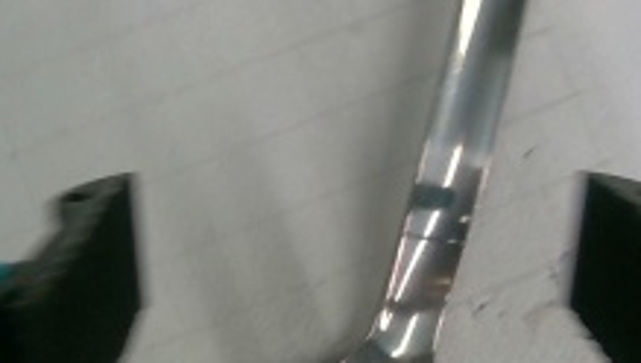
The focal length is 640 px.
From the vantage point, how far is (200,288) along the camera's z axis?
0.529 feet

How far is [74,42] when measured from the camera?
0.531 feet

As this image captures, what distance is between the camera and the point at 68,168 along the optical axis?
0.160 metres

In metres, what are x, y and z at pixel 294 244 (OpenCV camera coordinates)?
(-0.007, 0.016, 0.164)

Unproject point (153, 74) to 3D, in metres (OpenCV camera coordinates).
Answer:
(-0.043, -0.028, 0.163)

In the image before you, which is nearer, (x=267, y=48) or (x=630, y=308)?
(x=630, y=308)

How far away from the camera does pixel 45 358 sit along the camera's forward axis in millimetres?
66

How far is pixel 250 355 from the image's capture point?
6.36 inches

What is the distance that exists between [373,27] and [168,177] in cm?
6.7

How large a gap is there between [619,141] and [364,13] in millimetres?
77

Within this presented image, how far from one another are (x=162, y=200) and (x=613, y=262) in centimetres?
10.9

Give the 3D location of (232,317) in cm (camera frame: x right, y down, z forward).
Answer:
(-2.3, 3.5, 16.2)

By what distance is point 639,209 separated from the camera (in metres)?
0.084

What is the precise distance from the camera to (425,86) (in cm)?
17.0

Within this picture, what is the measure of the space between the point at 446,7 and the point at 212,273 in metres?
0.094

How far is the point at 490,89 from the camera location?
0.171 metres

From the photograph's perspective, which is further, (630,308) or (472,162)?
(472,162)

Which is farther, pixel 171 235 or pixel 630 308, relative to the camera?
pixel 171 235

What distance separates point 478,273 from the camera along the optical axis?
16.9cm

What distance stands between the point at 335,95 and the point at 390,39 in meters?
0.021

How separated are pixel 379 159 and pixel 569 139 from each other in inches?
2.04
